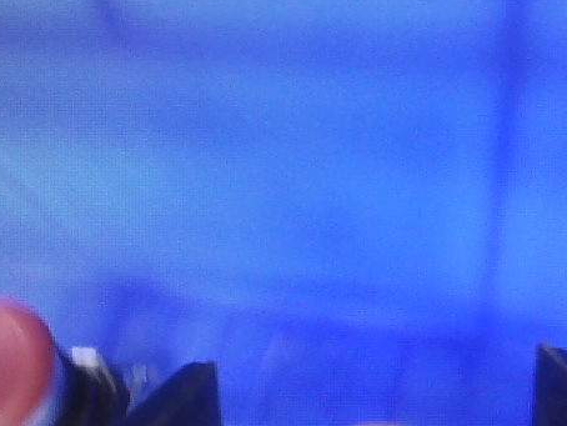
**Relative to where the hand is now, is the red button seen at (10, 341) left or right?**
Left, judging by the image.

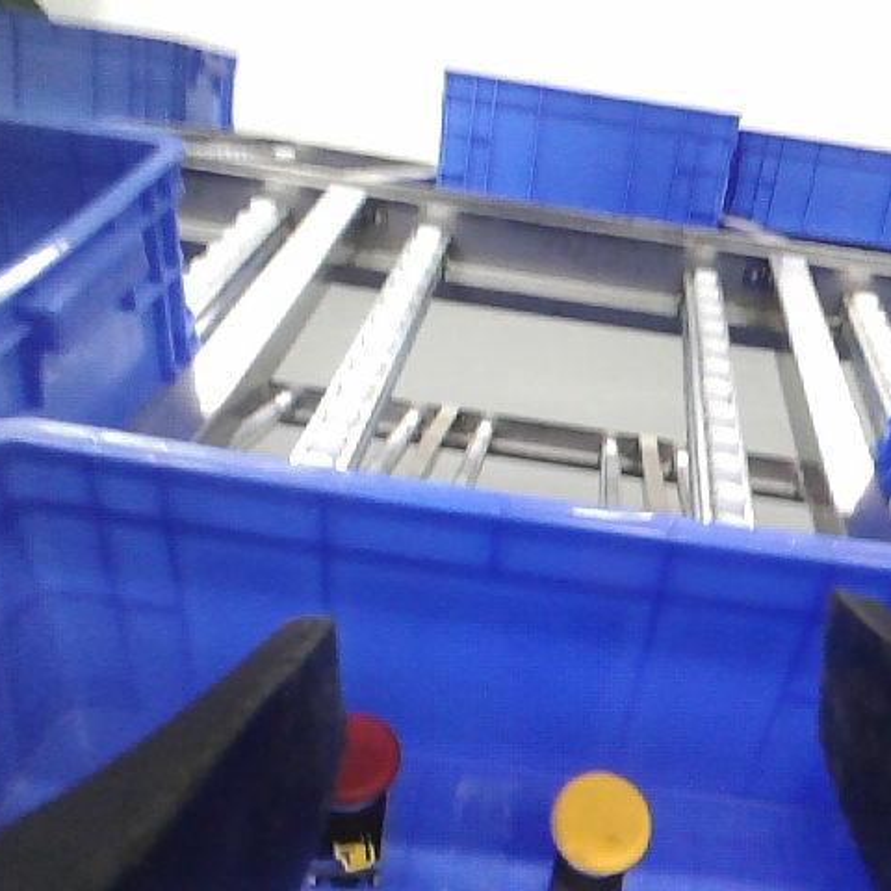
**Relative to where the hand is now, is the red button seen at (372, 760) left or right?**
Left, judging by the image.

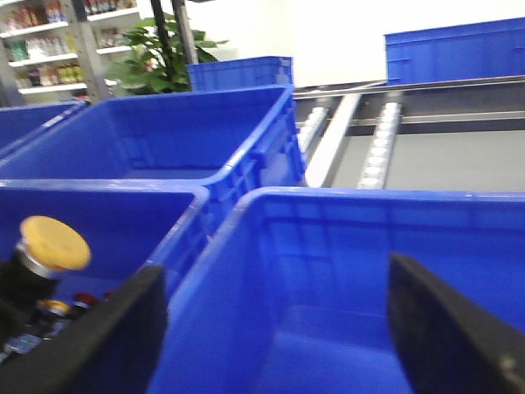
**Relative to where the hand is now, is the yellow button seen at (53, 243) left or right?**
Left, judging by the image.

